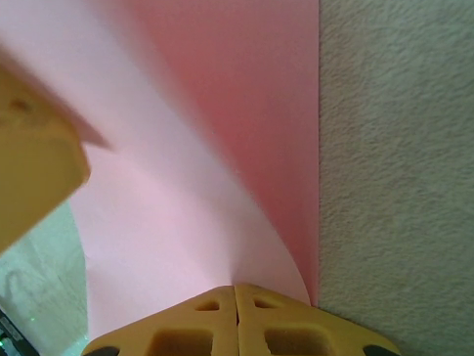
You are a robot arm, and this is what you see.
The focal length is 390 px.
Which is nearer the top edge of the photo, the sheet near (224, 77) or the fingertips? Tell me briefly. The sheet near (224, 77) is closer to the top edge than the fingertips.
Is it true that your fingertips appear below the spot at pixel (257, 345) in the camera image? No.
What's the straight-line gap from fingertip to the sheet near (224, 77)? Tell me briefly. 0.056 m away.
